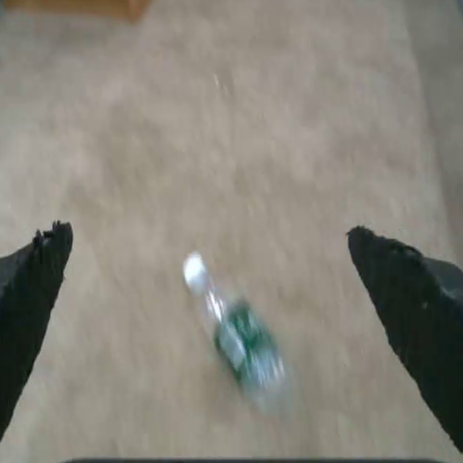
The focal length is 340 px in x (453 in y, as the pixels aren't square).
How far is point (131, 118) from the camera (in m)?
0.697
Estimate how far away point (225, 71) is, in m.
0.769
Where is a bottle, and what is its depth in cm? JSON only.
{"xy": [244, 342], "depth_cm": 38.2}
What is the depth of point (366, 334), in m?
0.446
